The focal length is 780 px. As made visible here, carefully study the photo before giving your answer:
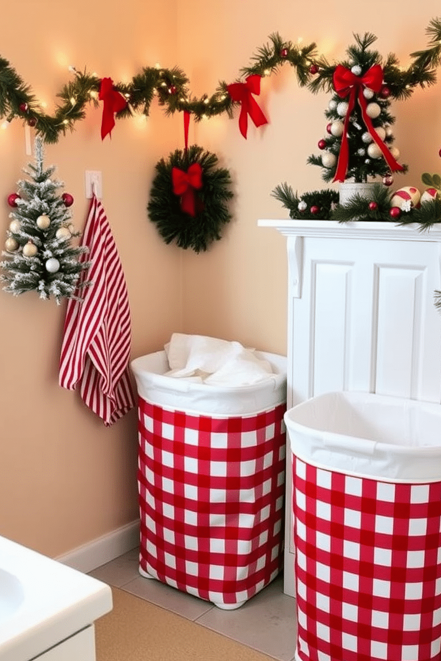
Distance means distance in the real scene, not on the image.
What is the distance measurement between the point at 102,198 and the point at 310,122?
821mm

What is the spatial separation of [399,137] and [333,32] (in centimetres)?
46

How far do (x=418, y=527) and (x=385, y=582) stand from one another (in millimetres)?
200

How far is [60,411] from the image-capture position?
2863 millimetres

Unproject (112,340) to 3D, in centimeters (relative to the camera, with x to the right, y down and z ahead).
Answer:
(-40, 4, 286)

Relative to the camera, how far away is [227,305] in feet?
10.6

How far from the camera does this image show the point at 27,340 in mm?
2704

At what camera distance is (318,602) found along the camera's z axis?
7.59ft

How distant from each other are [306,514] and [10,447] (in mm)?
1068

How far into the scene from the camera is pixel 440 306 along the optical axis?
234 cm

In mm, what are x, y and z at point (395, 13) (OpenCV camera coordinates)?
(587, -1060, 2614)

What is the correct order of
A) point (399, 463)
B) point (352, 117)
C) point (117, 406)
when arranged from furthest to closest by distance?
point (117, 406)
point (352, 117)
point (399, 463)

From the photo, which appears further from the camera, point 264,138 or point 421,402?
point 264,138

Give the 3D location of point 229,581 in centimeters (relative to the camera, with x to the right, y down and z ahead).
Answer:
(3, 89, 272)

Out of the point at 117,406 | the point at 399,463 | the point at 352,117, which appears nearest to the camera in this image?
the point at 399,463

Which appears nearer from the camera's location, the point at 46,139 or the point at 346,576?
the point at 346,576

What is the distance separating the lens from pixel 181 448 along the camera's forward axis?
107 inches

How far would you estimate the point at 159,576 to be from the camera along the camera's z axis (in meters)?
2.89

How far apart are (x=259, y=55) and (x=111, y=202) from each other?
790mm

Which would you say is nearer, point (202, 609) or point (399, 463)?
point (399, 463)

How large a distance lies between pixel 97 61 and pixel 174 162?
49cm

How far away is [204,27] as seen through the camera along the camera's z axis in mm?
3112

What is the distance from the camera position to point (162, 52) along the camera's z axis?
123 inches
